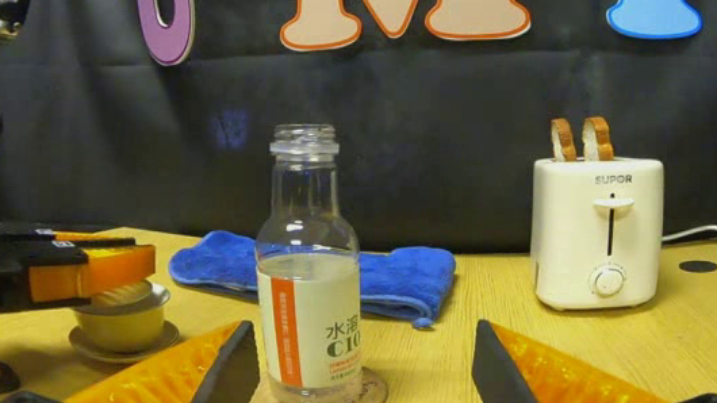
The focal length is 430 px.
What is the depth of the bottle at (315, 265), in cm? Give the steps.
Actual span ≈ 5.8 cm
Edges: (258, 268), (358, 264)
Span in the image = √((358 - 258)² + (268 - 264)²) = 100 px
Depth = focal length × actual span / span in the image = 430 × 5.8 / 100 = 24.9 cm
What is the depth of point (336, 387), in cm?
24.0
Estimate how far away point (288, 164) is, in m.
0.247
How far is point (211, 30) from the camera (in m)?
0.678
